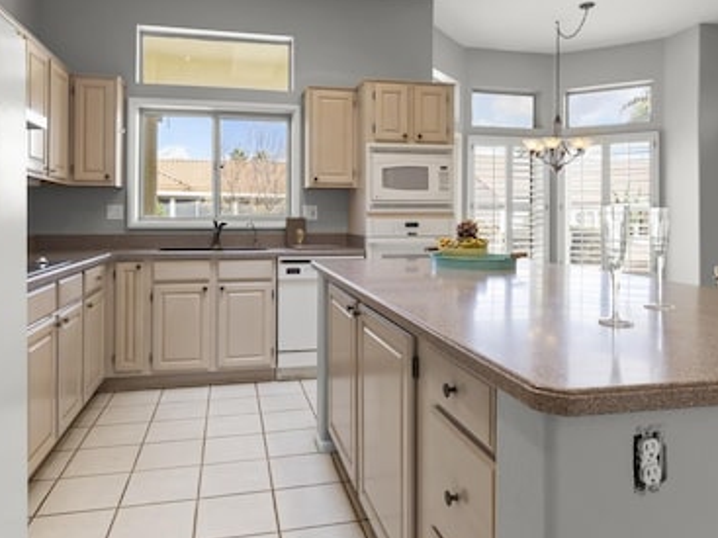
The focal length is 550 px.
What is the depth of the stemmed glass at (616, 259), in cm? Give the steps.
Edges: (615, 204), (615, 329)
True span ≈ 28.1 cm
Span in pixels = 329 − 204 = 125 px
Depth = focal length × true span ÷ span in pixels = 550 × 28.1 ÷ 125 = 123.6 cm
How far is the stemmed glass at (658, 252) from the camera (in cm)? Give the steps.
Edges: (664, 207), (658, 312)
True span ≈ 24.4 cm
Span in pixels = √((664 − 658)² + (312 − 207)²) = 105 px
Depth = focal length × true span ÷ span in pixels = 550 × 24.4 ÷ 105 = 127.8 cm
